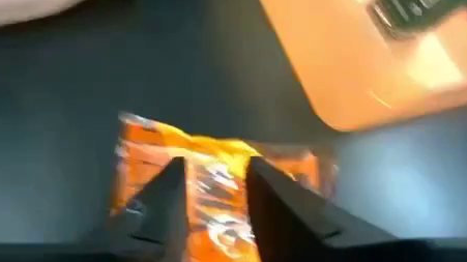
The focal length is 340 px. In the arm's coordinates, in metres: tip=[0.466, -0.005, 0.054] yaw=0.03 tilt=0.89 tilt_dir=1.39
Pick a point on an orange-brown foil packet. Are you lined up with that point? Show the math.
Orange-brown foil packet: pixel (221, 255)
Spot straight below the gripper: (191, 204)
Error right in the picture ≈ 0.013 m
Error up in the picture ≈ -0.019 m
Picture right, in the arm's axes = (cos(yaw), sin(yaw)) = (cos(0.03), sin(0.03)) = (1.000, 0.030)
Picture up, in the arm's axes = (-sin(yaw), cos(yaw)) = (-0.030, 1.000)
Move = error right * picture right + error up * picture up = 0.013 * (1.000, 0.030) + (-0.019) * (-0.030, 1.000) = (0.014, -0.019) m
Goal = tip + move = (0.466, -0.005) + (0.014, -0.019) = (0.480, -0.024) m
Distance to move = sqrt(0.014^2 + (-0.019)^2) = 0.024 m
Lined up (within 0.02 m)? 0.024 >= 0.02, so no
